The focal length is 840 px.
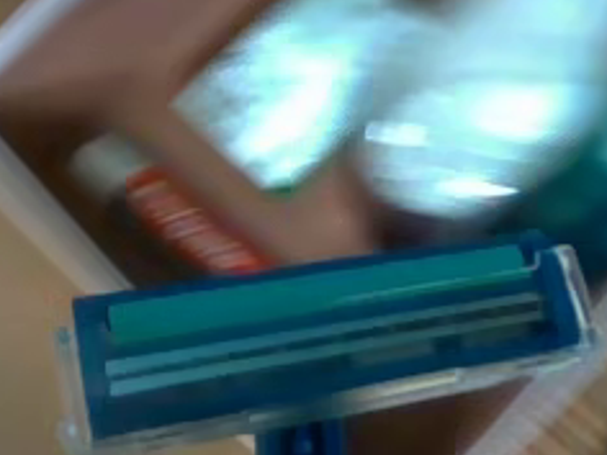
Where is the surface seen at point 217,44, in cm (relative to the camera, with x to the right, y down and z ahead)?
(-3.6, -7.6, 35.2)

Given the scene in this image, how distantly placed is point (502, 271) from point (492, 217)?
166 mm

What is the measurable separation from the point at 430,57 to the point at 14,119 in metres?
0.149

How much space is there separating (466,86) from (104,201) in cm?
16.3

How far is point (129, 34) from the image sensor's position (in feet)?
1.037

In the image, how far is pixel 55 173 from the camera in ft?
1.095

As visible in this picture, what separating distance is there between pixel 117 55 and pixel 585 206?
0.184 m

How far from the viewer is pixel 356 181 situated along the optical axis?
33.7 cm

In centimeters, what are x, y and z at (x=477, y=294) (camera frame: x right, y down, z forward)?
(1.6, 0.6, 7.7)

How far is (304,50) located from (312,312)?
260 mm

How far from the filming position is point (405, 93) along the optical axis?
0.242m

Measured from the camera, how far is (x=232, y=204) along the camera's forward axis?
0.340 m

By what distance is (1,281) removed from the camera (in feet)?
1.100

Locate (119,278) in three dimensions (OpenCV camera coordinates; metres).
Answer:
(-0.055, 0.016, 0.250)

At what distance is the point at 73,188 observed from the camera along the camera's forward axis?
0.333 metres

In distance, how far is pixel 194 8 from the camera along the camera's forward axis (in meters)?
0.345

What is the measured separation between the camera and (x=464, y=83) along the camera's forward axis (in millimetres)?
228

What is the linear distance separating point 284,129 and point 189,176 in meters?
0.050

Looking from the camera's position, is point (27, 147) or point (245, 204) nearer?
point (27, 147)
